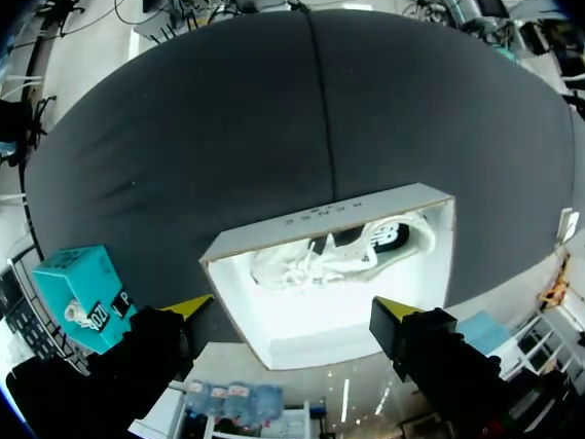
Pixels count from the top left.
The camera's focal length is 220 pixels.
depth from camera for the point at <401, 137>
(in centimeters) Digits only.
31.7
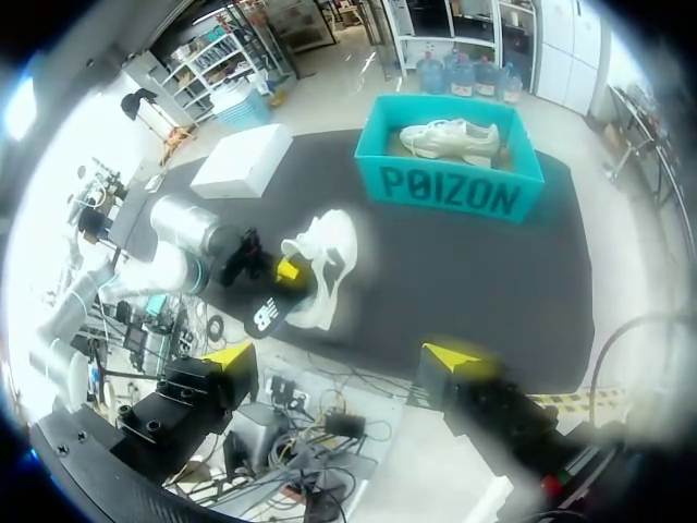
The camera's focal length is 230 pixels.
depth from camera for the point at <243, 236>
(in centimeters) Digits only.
41.4
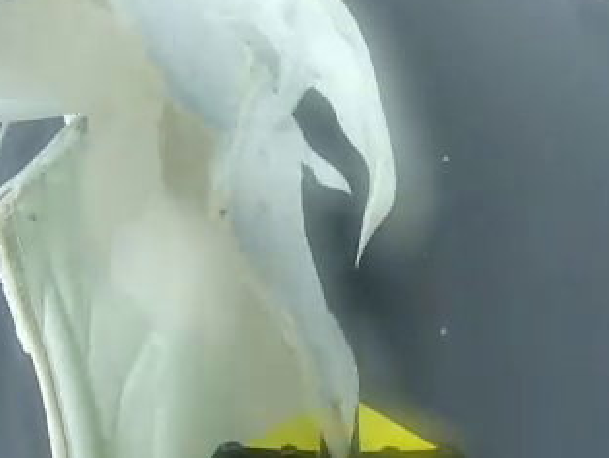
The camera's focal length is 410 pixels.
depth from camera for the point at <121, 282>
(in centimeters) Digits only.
17.2
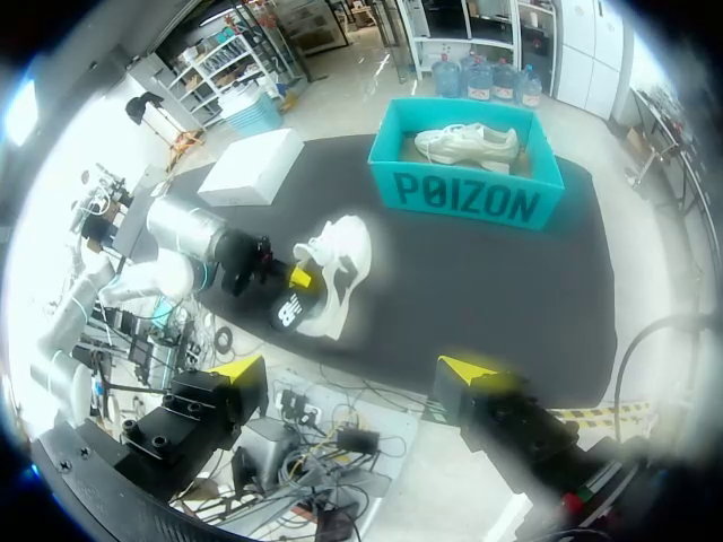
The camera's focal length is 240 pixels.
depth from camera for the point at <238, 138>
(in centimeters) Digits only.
276.8
